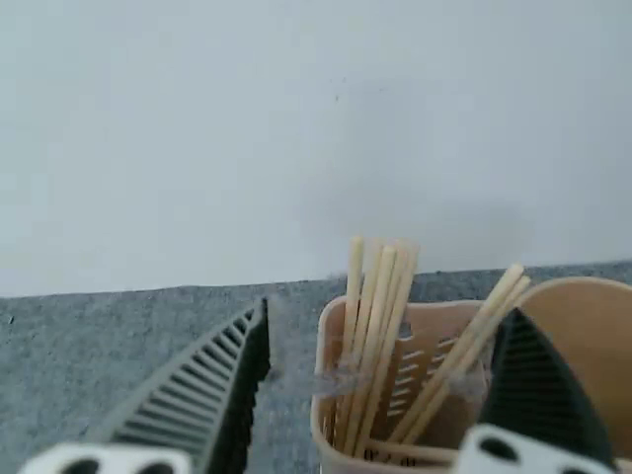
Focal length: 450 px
In this image, the depth of the surface at [215, 424] is roughly 83 mm.
In this image, the depth of the surface at [517, 374] is roughly 92 mm.
In this image, the depth of the surface at [511, 365] is roughly 95 mm.
In this image, the depth of the surface at [526, 367] is roughly 94 mm.
In this image, the depth of the surface at [534, 370] is roughly 93 mm.
In this image, the depth of the surface at [201, 375] is roughly 94 mm.
